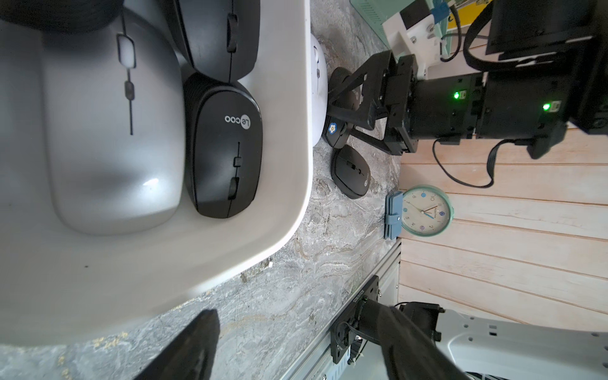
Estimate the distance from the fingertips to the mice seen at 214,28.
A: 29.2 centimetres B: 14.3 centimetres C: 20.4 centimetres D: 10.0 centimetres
B
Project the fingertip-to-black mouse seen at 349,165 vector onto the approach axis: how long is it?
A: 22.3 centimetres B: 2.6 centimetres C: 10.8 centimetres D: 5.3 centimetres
A
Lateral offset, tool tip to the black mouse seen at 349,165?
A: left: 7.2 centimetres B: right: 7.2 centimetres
B
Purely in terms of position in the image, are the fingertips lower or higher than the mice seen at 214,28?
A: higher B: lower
B
